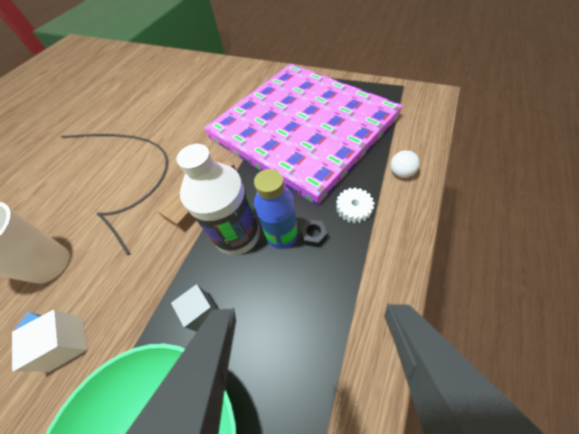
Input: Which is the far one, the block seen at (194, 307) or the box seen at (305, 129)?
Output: box
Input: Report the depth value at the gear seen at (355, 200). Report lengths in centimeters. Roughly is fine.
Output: 38
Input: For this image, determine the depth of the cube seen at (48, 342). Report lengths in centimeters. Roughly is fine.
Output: 28
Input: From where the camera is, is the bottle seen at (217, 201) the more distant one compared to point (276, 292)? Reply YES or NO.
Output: NO
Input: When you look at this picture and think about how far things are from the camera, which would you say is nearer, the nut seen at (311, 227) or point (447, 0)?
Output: nut seen at (311, 227)
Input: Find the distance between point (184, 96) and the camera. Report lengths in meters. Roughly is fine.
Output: 0.58
